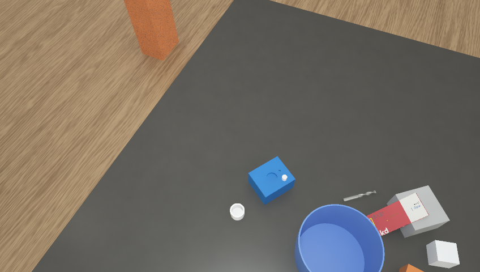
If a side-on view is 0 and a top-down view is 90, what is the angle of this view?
58 degrees
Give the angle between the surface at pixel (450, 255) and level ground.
0 degrees
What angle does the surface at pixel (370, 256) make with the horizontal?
86 degrees
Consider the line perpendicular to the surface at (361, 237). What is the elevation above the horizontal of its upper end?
5 degrees
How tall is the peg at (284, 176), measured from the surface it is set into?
0.01 m
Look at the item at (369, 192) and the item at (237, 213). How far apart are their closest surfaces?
0.24 m
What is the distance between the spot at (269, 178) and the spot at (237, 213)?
0.11 m
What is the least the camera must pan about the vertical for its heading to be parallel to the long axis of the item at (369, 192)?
77 degrees
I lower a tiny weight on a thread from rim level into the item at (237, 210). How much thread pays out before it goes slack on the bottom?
0.02 m
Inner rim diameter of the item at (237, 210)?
0.03 m
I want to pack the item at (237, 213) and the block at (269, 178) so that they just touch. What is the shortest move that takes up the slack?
0.05 m
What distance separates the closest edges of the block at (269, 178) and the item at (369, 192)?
0.12 m
